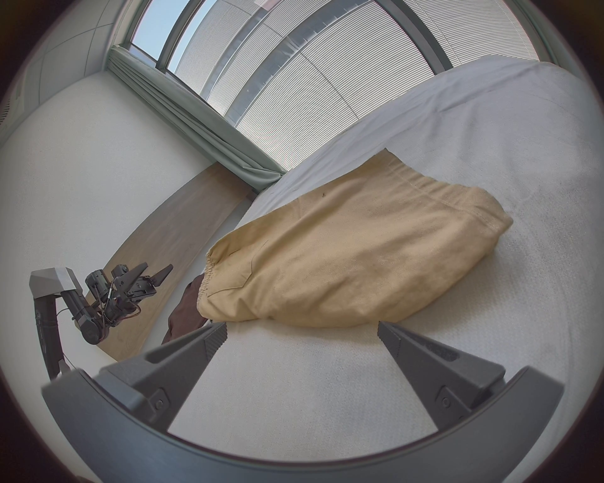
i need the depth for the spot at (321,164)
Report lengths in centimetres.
It's 55.3 cm away.
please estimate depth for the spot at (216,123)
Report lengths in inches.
The depth is 36.4 in.
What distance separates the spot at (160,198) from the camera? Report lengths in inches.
The spot at (160,198) sits about 33.0 in away.
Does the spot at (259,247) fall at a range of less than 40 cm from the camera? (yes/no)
Yes
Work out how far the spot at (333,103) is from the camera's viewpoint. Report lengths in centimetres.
Roughly 82.4 cm.
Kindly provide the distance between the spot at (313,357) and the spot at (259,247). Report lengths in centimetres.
They're about 20.4 cm apart.
